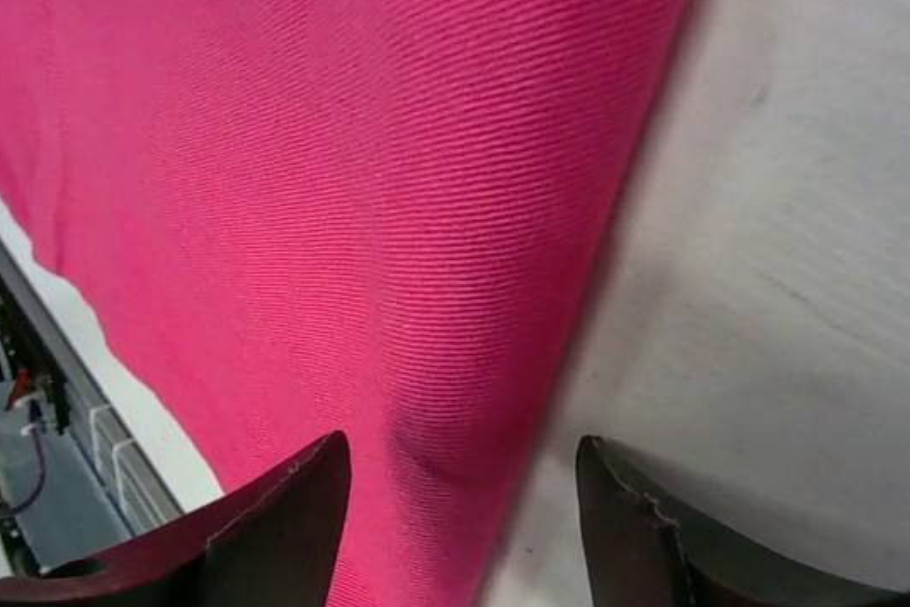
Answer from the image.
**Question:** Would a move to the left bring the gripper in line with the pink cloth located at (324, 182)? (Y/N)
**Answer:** Y.

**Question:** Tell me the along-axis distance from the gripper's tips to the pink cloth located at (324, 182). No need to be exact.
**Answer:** 6 cm along the approach axis.

